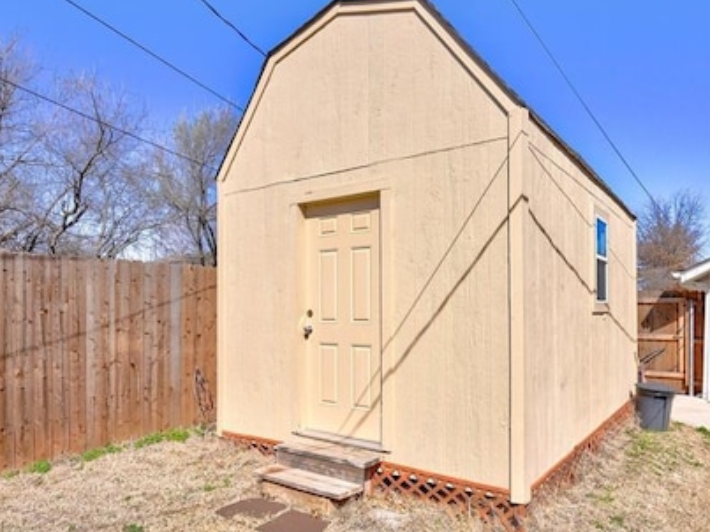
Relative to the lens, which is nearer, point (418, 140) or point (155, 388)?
point (418, 140)

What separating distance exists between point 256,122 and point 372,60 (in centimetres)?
157

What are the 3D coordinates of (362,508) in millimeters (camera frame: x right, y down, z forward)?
(59, 1908, 3805)

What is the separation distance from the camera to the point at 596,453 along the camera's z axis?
530 centimetres

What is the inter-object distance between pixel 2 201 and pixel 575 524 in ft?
42.1

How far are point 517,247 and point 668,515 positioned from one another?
102 inches

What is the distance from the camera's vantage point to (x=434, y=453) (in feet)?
12.5

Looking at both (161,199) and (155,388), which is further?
(161,199)

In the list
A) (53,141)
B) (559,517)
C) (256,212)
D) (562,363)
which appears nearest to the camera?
(559,517)

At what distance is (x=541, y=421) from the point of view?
12.5 ft

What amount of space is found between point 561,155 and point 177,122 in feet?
47.0

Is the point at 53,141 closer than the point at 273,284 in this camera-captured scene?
No

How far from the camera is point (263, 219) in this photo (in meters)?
5.30

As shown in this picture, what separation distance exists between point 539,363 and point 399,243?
148cm

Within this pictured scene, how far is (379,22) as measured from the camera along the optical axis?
14.7 ft

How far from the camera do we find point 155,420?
19.0ft

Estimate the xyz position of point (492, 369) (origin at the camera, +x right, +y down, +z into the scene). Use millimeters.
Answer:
(1018, 764, 3615)

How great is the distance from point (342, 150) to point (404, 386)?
2.20m

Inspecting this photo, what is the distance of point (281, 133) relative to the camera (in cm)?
521

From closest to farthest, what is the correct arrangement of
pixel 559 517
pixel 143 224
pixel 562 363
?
pixel 559 517
pixel 562 363
pixel 143 224

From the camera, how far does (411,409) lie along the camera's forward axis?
3994 mm

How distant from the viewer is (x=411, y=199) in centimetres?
419

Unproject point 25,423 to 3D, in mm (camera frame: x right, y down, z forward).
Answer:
(-3091, 1490, 4705)
